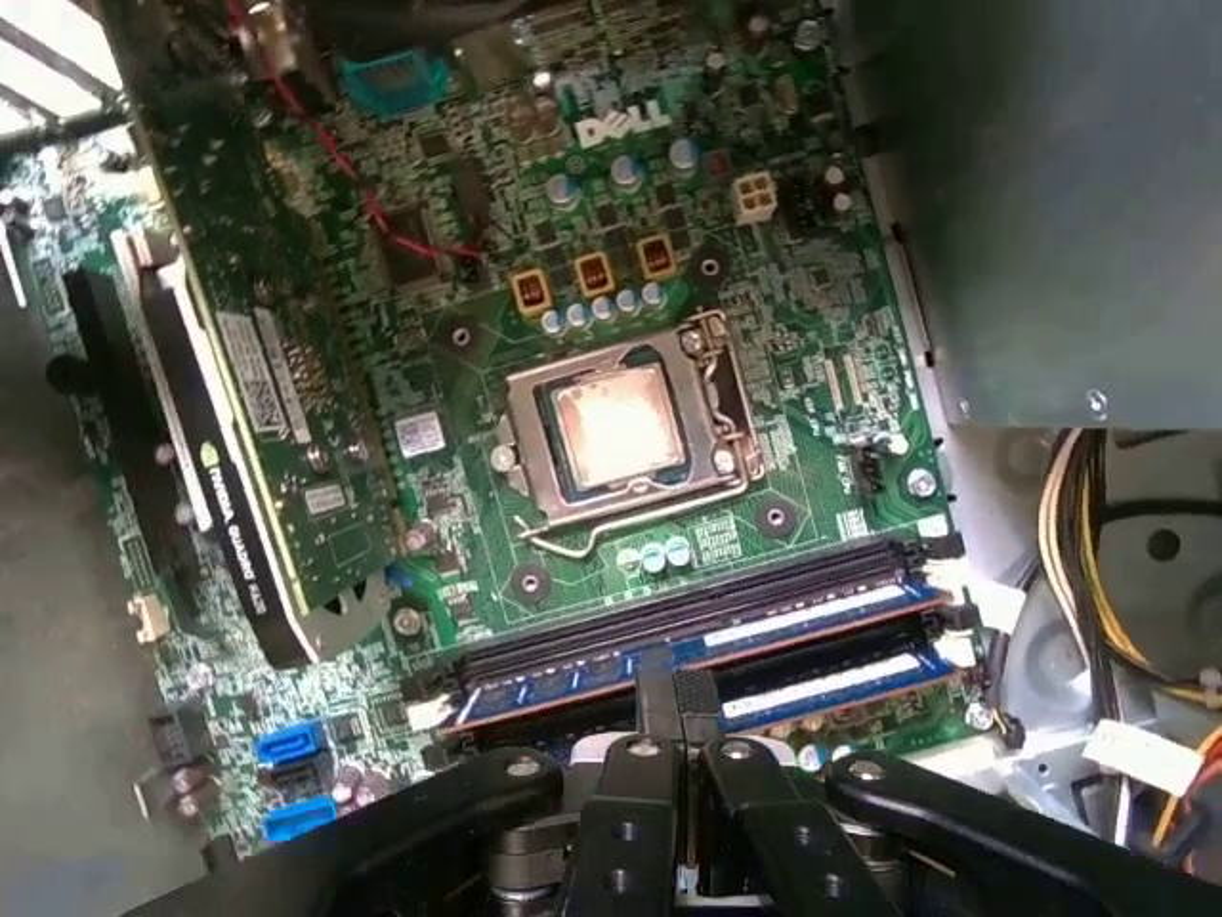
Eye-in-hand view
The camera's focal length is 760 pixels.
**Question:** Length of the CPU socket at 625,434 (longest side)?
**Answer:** Approx. 0.073 m

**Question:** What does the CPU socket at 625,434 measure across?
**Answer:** Approx. 0.051 m

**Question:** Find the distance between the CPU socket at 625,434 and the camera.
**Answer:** Approx. 0.217 m

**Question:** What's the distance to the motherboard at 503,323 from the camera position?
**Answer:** Approx. 0.221 m

